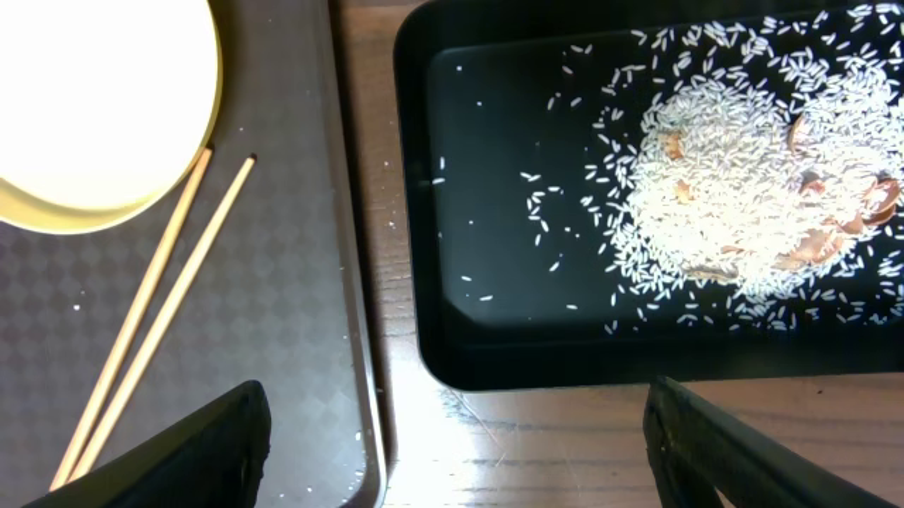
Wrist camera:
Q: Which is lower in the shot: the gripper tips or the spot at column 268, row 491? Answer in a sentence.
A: In the shot, the spot at column 268, row 491 appears lower than the gripper tips.
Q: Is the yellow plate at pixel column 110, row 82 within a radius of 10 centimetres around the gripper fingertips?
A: no
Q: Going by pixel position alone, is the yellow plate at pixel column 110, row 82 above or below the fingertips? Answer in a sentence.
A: In the picture, the yellow plate at pixel column 110, row 82 is above the fingertips.
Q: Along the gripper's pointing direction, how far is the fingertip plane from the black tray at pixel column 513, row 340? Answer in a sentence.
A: Projected onto the approach axis, the distance from the fingertips to the black tray at pixel column 513, row 340 comes to 5.7 inches.
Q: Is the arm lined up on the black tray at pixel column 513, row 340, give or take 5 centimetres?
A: no
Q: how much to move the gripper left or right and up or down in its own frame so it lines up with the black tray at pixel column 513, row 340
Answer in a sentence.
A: Aligning the claw with the black tray at pixel column 513, row 340 in gripper coordinates takes 1.4 inches right and 3.3 inches down.
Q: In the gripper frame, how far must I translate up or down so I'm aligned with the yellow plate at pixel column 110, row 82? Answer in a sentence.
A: In the gripper's frame, the vertical correction needed to align with the yellow plate at pixel column 110, row 82 is 2.0 inches up.
